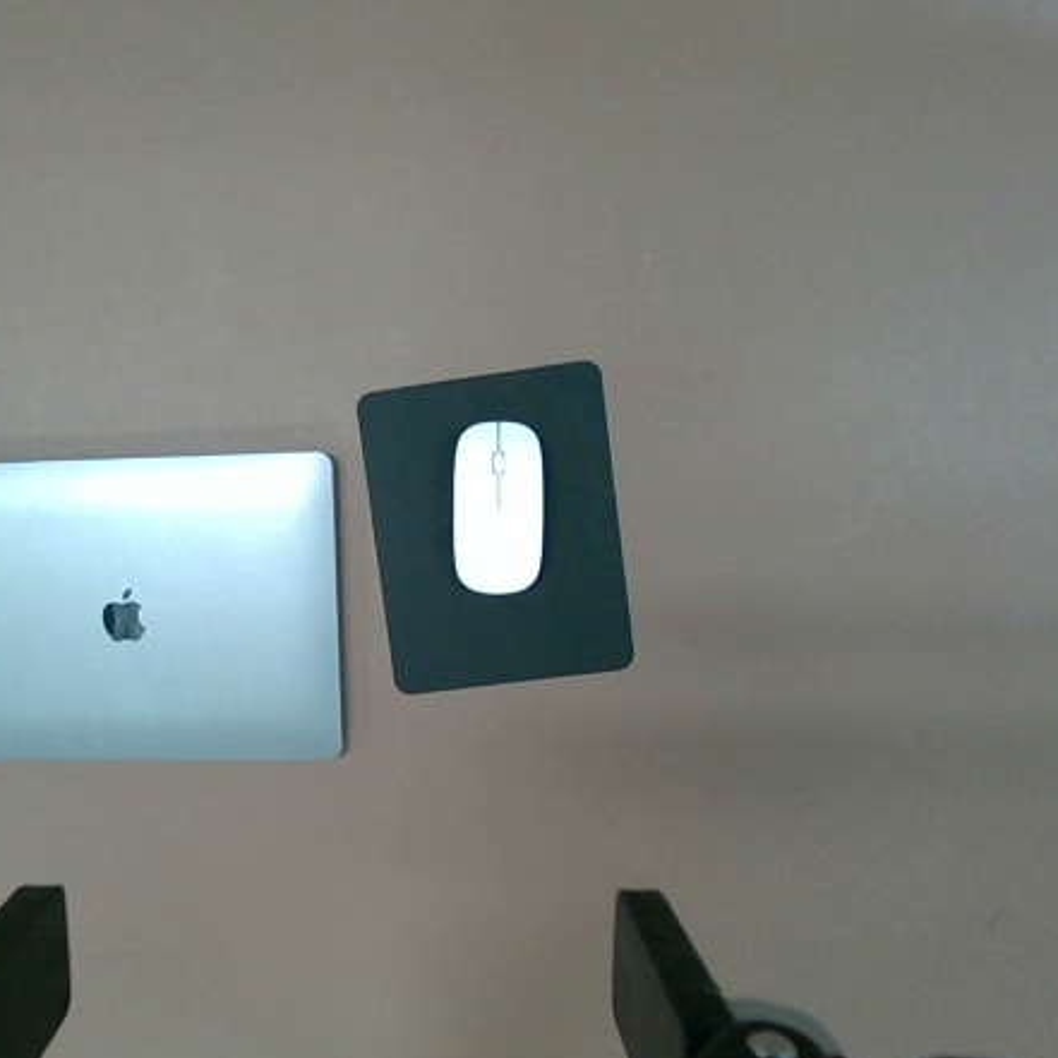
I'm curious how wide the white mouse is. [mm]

About 58 millimetres.

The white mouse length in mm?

Maybe 114 millimetres.

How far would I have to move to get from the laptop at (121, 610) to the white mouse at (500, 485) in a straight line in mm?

roughly 275 millimetres

